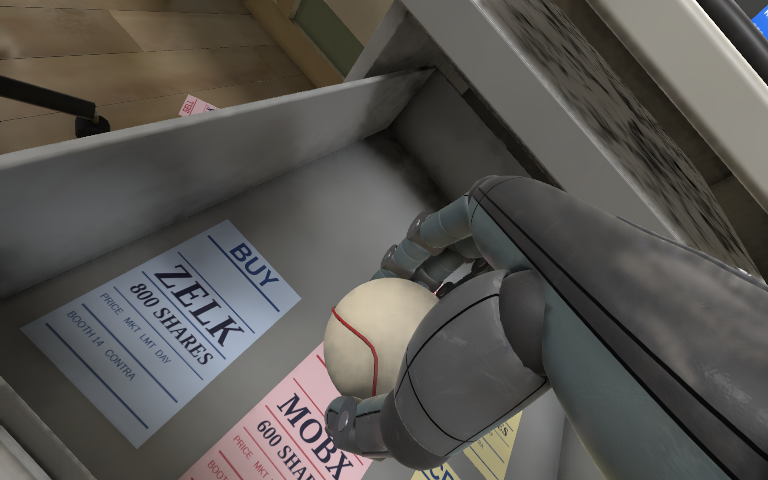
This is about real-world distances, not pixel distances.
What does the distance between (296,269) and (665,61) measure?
268 millimetres

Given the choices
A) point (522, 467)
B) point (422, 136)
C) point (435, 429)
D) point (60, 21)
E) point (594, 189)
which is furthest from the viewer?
point (60, 21)

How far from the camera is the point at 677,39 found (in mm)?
172

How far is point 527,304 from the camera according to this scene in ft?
0.267

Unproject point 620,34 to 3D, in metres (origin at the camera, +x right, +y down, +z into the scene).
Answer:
(0.124, -0.108, 0.182)

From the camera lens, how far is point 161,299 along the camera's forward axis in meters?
0.219

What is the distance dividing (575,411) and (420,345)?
0.136 feet

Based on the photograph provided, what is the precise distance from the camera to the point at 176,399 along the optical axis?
7.82 inches

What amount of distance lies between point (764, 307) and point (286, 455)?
23.6 cm

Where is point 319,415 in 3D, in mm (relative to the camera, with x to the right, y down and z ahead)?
(-44, 121, 240)

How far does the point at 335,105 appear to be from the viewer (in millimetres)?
287

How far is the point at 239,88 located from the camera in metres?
1.026

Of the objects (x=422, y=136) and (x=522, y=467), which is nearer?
(x=522, y=467)

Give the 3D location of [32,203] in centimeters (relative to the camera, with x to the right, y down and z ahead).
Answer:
(-14.4, -1.5, 14.2)

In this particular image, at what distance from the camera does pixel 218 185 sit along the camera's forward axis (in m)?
0.251

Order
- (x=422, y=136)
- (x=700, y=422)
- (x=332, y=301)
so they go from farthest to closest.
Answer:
(x=422, y=136) → (x=332, y=301) → (x=700, y=422)

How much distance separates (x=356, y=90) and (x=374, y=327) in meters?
0.214

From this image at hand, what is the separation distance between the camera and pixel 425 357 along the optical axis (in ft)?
0.311

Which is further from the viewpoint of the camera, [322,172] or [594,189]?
[322,172]

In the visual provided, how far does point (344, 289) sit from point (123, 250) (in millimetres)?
160

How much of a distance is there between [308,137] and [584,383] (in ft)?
0.929

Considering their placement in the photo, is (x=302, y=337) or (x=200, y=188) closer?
(x=200, y=188)

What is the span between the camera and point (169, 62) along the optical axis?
923 millimetres
